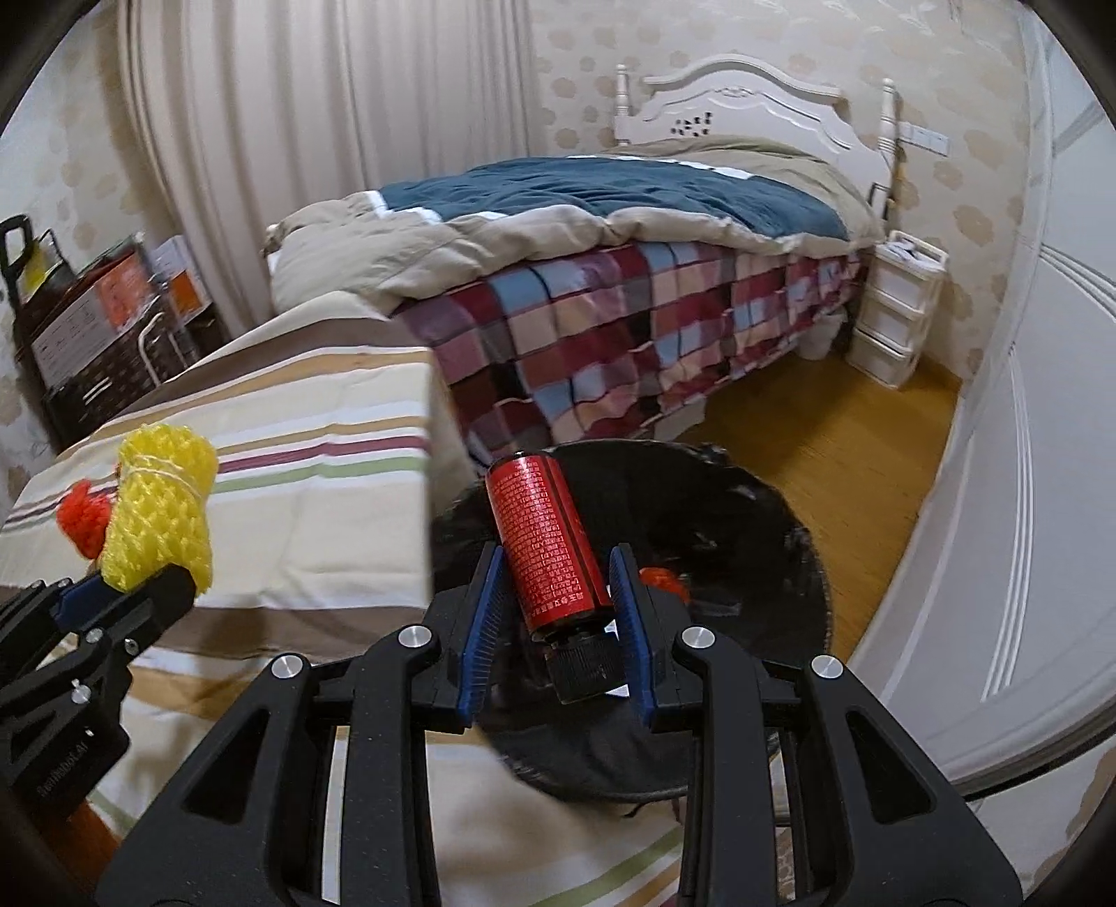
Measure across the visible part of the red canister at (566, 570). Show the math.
Actual size ≈ 2.2 cm
Edge pixels: (516, 588), (596, 561)
Size in pixels = √((596 − 516)² + (588 − 561)²) = 84 px
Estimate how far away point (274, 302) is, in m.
0.530
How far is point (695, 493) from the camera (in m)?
0.343
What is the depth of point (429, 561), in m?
0.193
